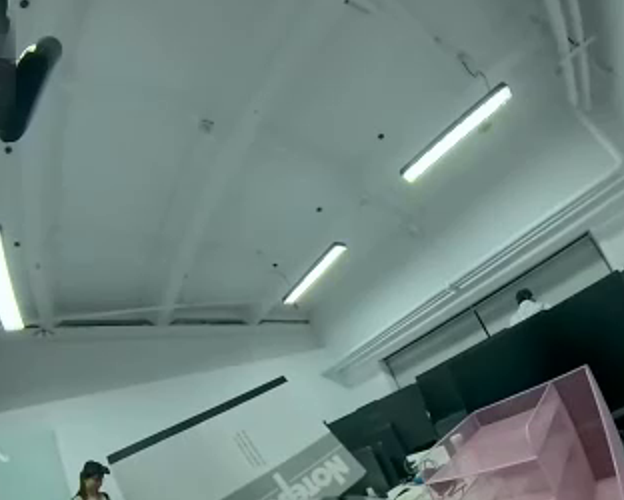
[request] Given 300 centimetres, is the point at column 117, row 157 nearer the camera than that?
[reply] yep
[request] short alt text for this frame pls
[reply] Tilted view of an office ceiling with strip lights
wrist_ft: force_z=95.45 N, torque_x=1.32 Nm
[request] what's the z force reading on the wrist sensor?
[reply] The wrist sensor reads a z force of 95.45 N.
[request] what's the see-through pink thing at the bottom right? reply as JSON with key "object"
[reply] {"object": "open box or organizer"}
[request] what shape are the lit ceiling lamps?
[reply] They're long, narrow, straight bars.
